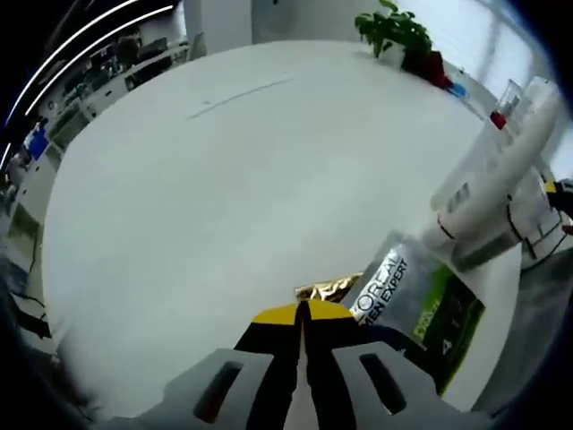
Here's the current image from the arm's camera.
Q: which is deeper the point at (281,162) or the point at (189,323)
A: the point at (281,162)
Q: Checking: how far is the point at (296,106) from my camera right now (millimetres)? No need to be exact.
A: roughly 259 millimetres
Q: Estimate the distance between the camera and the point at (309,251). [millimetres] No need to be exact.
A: roughly 145 millimetres
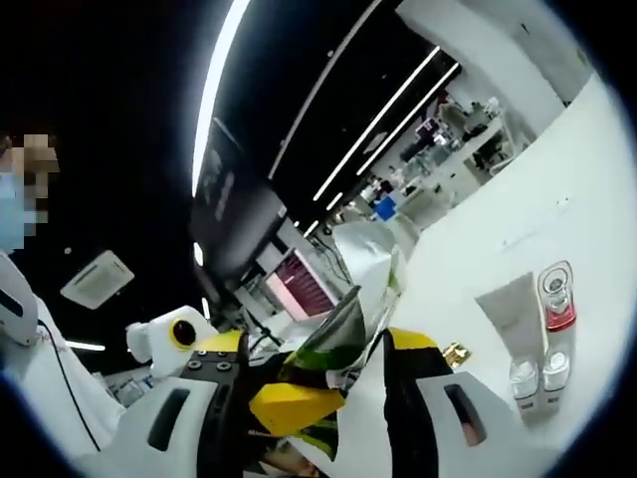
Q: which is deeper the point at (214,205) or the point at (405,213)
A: the point at (405,213)
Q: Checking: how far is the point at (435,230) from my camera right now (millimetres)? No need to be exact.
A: roughly 954 millimetres
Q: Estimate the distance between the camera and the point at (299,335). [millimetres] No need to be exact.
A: roughly 723 millimetres
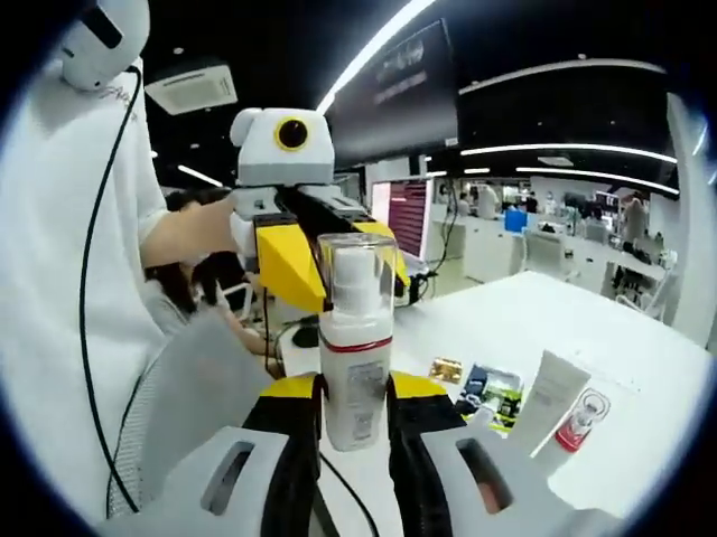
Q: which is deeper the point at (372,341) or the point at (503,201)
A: the point at (503,201)
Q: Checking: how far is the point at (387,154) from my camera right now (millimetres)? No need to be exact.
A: roughly 588 millimetres
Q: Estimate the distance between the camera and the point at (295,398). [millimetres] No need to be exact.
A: roughly 80 millimetres
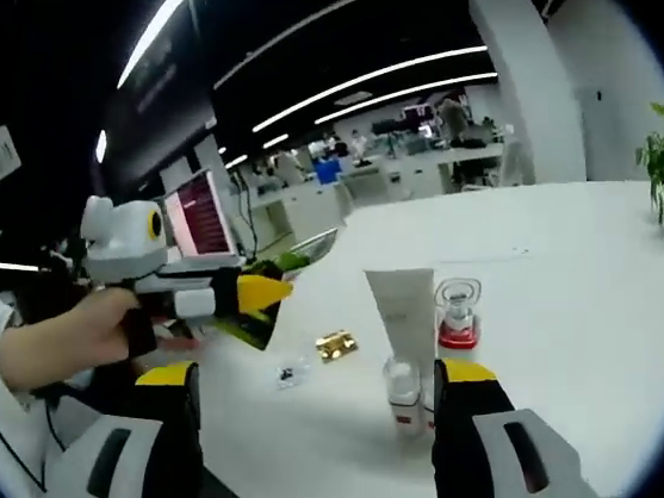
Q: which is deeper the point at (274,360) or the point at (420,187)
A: the point at (420,187)
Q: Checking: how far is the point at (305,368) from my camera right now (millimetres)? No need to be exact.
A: roughly 384 millimetres
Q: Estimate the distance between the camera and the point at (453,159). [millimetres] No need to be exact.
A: roughly 2090 millimetres
